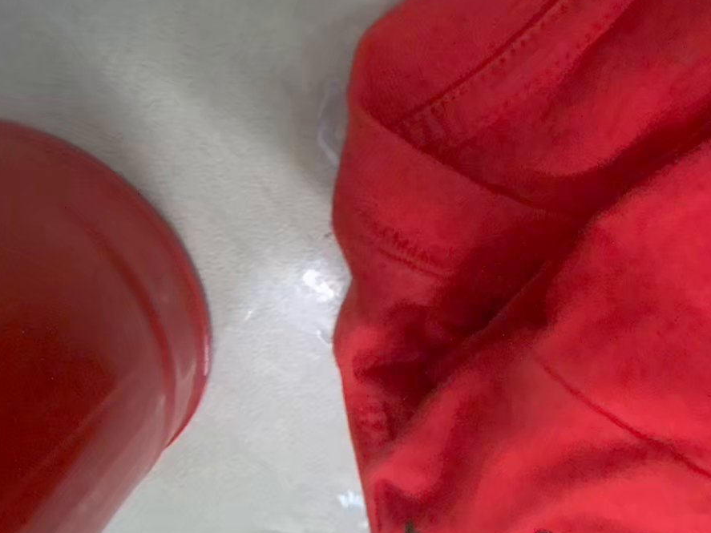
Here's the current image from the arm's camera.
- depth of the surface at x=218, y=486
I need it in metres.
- 0.168 m
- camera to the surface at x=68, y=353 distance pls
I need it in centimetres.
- 10.7 cm
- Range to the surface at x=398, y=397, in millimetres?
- 132 mm
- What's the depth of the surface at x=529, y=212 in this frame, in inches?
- 4.3 in
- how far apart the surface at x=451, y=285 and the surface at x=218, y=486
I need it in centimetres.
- 9.3 cm
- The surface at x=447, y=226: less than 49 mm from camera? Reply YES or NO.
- NO
